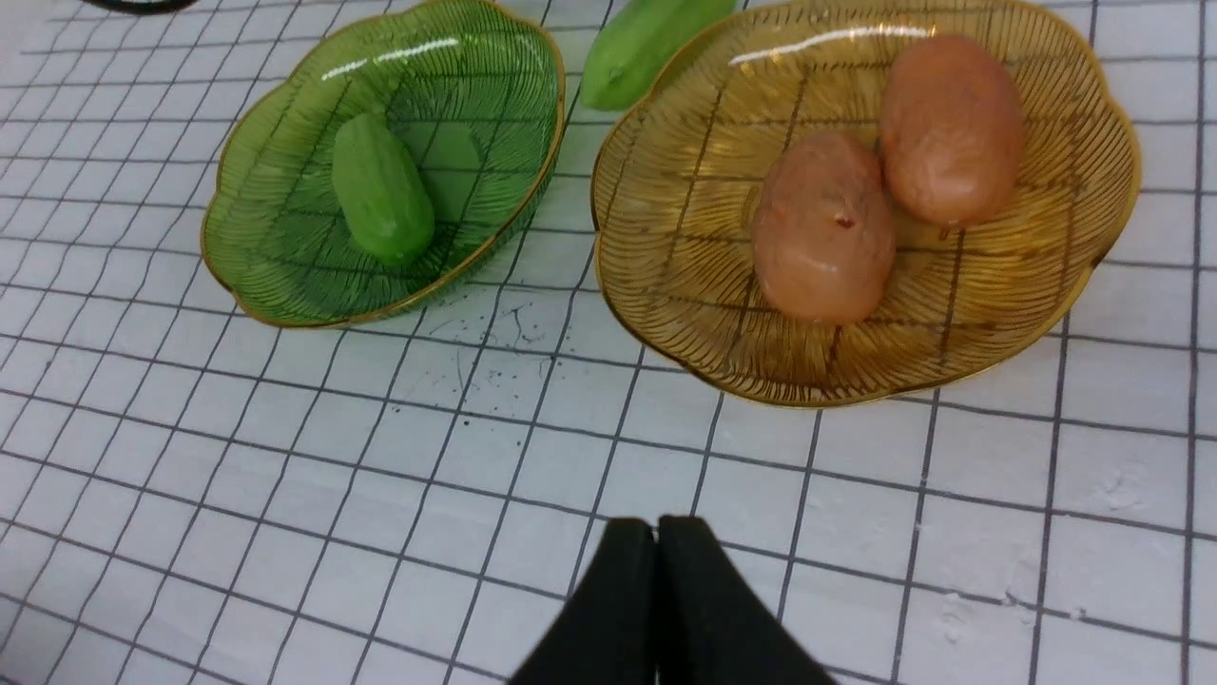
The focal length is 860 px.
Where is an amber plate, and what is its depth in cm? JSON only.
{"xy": [666, 239], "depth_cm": 46.5}
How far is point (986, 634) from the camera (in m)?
0.33
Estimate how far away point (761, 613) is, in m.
0.09
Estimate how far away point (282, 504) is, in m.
0.48
